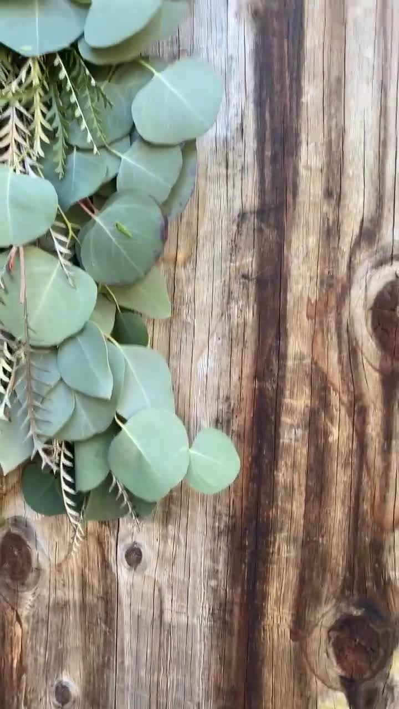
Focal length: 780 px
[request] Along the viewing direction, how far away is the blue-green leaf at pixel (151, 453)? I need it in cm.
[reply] ~43.5 centimetres
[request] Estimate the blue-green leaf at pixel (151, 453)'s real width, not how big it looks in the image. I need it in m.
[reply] ~0.050 metres
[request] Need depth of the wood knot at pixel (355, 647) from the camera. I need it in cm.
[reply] ~47.9 centimetres
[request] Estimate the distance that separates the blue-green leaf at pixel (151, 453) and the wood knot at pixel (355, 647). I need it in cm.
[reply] ~17.9 centimetres
